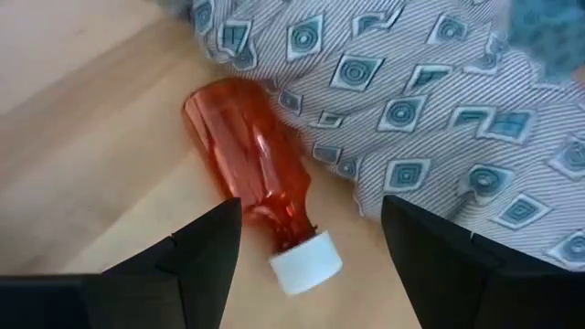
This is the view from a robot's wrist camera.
Input: In the gripper frame, how far must I translate up or down so I'm aligned with the teal snowflake-patterned cloth at (423,88) (centimetres)? Answer in JSON. Positive means up.
Output: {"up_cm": 4.2}
Input: Advance the TCP 1cm along its approach direction: would it remain short of the teal snowflake-patterned cloth at (423,88)? Answer in JSON.
Output: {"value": true}
Input: how much left or right till im lined up with the teal snowflake-patterned cloth at (423,88)
(Unit: centimetres) Answer in JSON. Use signs: + is left.
Output: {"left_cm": -4.4}
